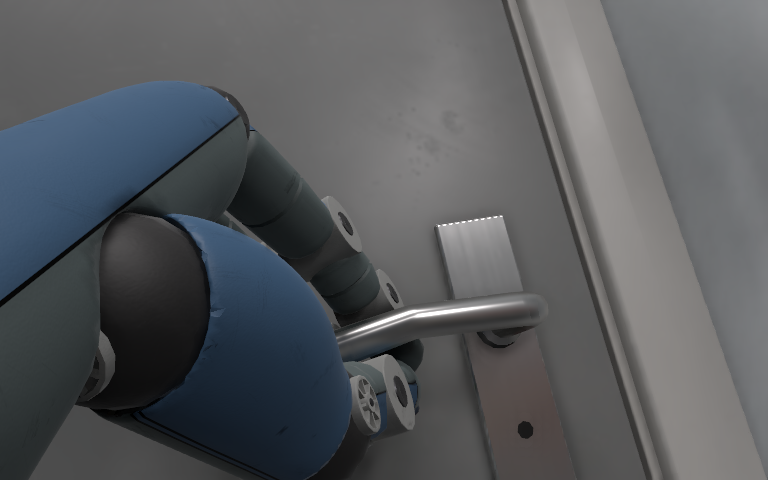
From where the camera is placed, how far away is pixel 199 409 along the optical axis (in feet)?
0.394

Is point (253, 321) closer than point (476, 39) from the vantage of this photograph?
Yes

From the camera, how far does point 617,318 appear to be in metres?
0.339

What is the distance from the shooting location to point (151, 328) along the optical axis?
0.107m

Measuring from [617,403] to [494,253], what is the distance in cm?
10.4

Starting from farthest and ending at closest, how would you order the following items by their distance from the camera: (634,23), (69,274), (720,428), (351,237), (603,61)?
1. (634,23)
2. (603,61)
3. (720,428)
4. (351,237)
5. (69,274)

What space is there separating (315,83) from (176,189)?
0.747ft

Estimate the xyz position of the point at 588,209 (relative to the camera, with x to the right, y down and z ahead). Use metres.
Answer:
(0.118, -0.018, 0.350)

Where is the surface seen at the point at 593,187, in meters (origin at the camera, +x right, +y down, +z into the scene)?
(0.121, -0.030, 0.351)

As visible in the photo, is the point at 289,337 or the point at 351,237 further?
the point at 351,237

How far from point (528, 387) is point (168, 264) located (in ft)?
0.804

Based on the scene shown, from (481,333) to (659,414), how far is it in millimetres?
104

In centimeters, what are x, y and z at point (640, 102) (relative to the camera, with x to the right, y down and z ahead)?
(16.2, -8.7, 38.4)

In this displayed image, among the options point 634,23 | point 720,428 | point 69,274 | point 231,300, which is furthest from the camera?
point 634,23

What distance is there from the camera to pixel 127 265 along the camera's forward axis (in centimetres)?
10.7

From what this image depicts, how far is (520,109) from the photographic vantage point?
14.56 inches

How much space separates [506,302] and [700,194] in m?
0.187

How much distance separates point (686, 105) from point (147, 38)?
1.087ft

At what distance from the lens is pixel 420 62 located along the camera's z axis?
366 millimetres

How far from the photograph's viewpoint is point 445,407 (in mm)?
310

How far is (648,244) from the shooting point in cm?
34.4

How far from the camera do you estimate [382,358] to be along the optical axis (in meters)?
0.223
